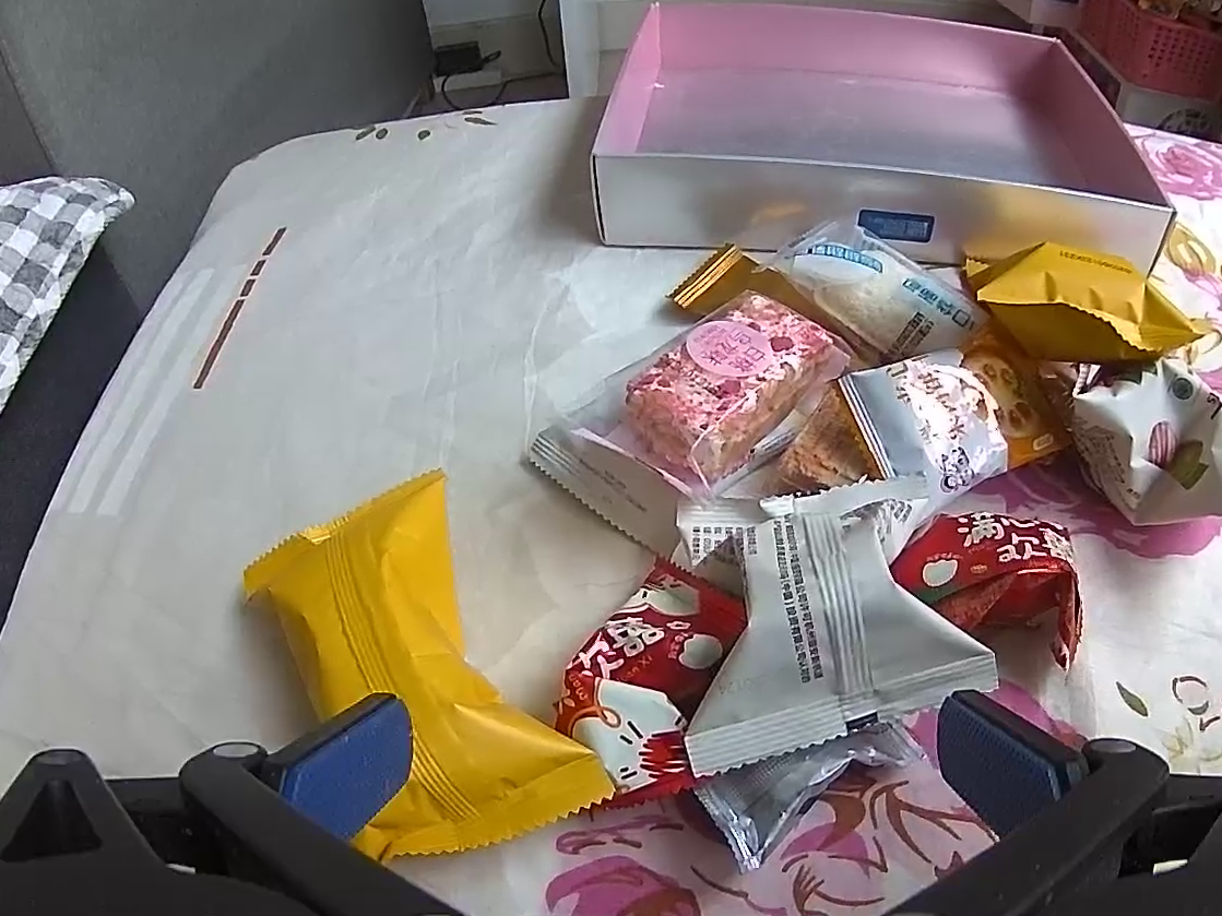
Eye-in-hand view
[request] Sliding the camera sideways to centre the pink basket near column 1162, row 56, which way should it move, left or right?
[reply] Right
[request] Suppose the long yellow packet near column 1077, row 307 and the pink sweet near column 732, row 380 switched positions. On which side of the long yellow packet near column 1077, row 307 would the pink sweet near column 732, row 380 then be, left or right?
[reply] Right
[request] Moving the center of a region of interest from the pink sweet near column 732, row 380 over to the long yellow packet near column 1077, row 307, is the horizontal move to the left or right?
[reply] Right
